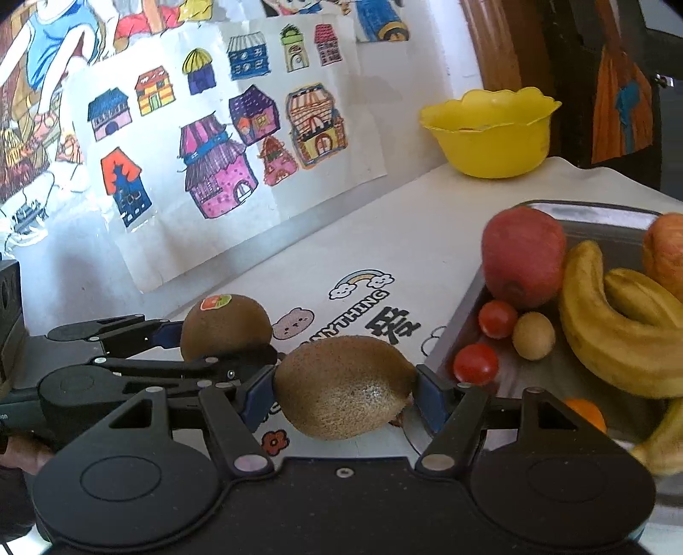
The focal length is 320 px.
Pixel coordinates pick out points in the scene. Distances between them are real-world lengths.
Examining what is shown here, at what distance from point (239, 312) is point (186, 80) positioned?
0.266 metres

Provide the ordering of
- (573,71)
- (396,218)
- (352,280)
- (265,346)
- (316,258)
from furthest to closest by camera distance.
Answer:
(573,71)
(396,218)
(316,258)
(352,280)
(265,346)

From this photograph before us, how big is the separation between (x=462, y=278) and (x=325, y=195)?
22.9 centimetres

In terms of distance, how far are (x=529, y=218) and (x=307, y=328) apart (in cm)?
18.7

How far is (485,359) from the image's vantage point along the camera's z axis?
0.535 ft

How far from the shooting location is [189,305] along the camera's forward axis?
0.342 meters

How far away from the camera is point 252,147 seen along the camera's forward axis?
0.324m

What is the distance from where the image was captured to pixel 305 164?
1.226 feet

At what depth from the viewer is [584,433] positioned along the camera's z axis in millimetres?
56

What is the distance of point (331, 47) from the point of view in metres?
0.334

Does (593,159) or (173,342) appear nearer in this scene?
(173,342)

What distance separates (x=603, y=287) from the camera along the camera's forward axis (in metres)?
0.161

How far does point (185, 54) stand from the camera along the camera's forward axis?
236 millimetres

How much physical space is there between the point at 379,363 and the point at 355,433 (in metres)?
0.030

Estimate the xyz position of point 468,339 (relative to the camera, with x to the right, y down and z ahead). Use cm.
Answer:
(8.0, 2.8, 19.4)

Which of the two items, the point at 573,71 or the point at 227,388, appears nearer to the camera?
the point at 227,388

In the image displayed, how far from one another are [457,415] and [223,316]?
0.149 meters

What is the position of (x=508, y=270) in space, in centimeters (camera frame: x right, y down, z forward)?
(10.2, -1.6, 18.1)

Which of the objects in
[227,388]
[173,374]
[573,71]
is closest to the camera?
[227,388]

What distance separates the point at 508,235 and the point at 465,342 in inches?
2.90

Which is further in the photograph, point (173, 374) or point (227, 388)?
point (173, 374)

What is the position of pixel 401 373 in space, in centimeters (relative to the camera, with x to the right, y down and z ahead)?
(2.2, 3.0, 12.0)

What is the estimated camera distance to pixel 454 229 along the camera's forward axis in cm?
32.4
